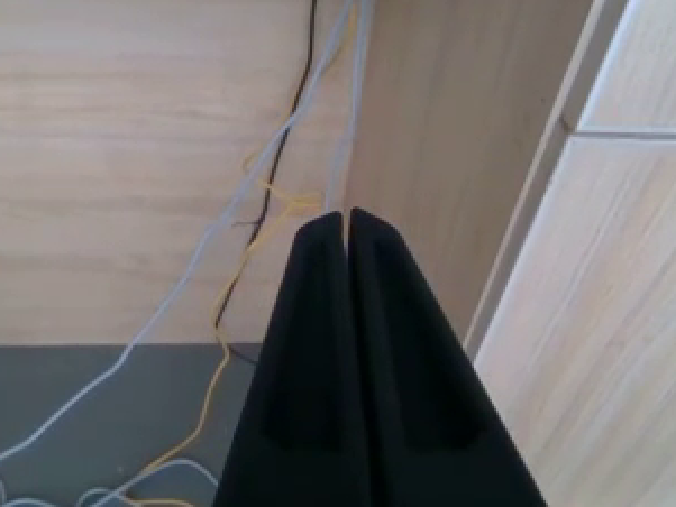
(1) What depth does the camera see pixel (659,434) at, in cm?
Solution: 60.7 centimetres
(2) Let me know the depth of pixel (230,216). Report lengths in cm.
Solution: 103.2 centimetres
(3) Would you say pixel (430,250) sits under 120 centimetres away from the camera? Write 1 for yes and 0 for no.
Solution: 1
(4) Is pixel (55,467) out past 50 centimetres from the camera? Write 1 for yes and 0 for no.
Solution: 1
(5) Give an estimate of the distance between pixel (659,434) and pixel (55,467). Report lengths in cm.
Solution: 82.2 centimetres
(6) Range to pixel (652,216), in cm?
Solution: 42.6 centimetres
